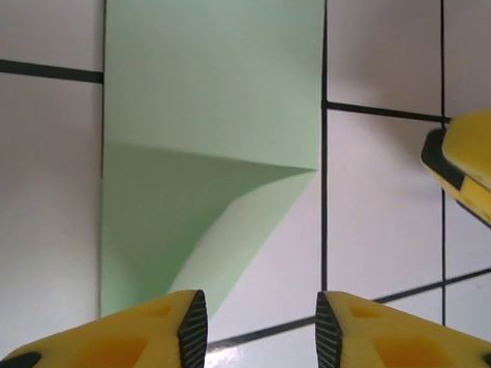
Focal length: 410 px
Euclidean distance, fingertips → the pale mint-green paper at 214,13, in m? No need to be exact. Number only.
0.12

